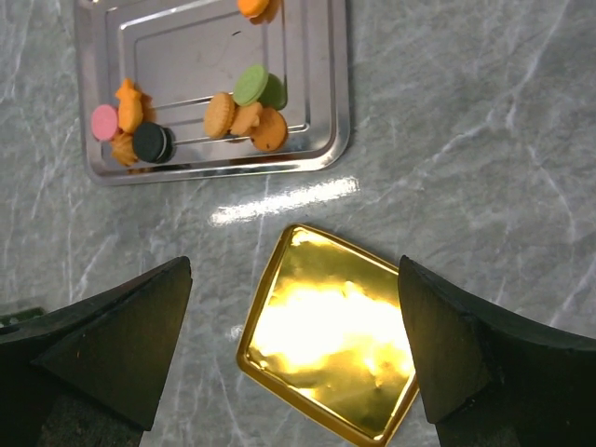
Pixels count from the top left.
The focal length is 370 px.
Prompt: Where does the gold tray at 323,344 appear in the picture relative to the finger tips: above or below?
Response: below

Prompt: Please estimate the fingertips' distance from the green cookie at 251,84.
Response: about 26.2 centimetres

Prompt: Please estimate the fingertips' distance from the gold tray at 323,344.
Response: about 24.6 centimetres

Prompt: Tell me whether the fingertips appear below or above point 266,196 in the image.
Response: below

